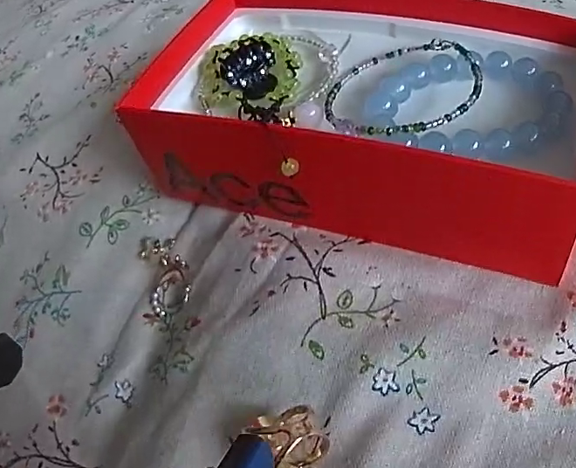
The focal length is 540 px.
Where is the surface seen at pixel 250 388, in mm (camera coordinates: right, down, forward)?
(-14, 52, 181)

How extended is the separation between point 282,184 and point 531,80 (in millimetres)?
101

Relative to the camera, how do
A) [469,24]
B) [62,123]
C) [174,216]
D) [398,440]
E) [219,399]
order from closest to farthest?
[398,440] < [219,399] < [469,24] < [174,216] < [62,123]

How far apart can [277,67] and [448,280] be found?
0.378 feet

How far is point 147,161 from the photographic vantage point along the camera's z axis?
0.749 feet

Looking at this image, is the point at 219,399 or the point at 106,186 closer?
the point at 219,399

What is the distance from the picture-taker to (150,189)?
0.26 m

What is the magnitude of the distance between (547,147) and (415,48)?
0.08 metres

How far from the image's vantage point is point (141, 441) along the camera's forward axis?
0.18m

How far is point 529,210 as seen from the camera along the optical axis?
0.15 metres

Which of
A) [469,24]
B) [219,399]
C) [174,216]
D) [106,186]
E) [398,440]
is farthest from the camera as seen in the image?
[106,186]

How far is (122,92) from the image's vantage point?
299mm

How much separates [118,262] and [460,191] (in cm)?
15.7

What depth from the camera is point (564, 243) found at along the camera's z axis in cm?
15.5

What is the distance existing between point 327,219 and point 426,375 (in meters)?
0.07

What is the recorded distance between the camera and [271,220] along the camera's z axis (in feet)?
0.74

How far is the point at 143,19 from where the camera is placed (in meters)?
0.37

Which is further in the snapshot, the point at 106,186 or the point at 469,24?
the point at 106,186

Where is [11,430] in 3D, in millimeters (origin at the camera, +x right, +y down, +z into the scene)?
(-126, 77, 203)

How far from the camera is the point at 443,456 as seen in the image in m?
0.15

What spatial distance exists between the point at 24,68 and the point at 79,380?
27.7 cm

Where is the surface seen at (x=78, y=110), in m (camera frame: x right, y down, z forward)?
(-0.132, -0.076, 0.309)

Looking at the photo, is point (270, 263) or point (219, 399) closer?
point (219, 399)
